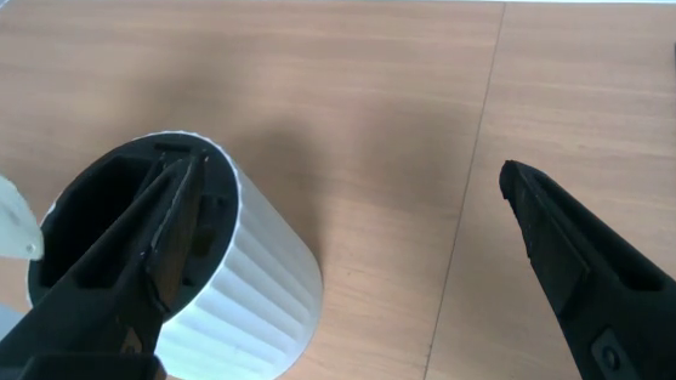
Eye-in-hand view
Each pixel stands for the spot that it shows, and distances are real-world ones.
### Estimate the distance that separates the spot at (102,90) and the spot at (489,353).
684 millimetres

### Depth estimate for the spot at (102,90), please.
657 millimetres

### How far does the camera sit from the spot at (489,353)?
348 millimetres

